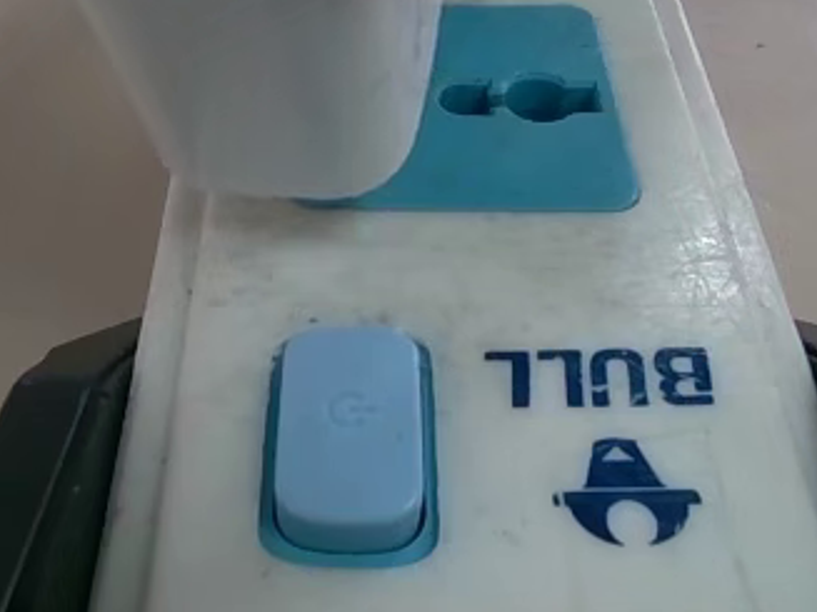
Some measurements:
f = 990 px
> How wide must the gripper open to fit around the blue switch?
0.5 inches.
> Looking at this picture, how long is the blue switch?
0.8 inches.
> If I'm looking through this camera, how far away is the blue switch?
2.9 inches.
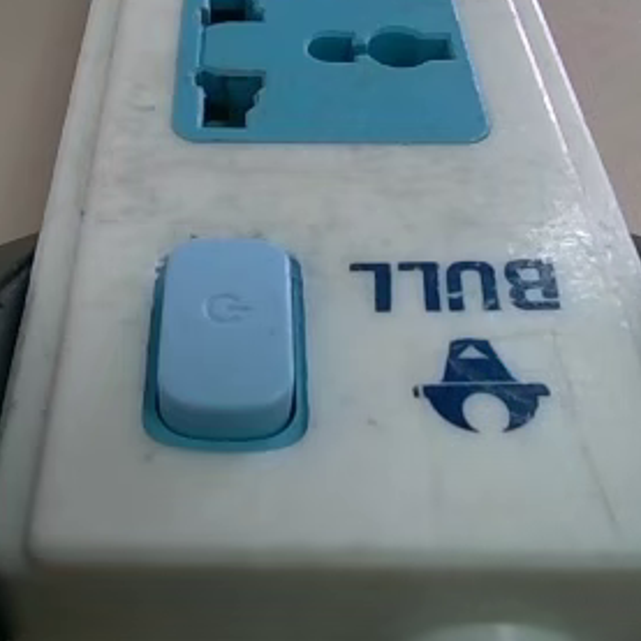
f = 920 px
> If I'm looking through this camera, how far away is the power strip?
2.8 inches.
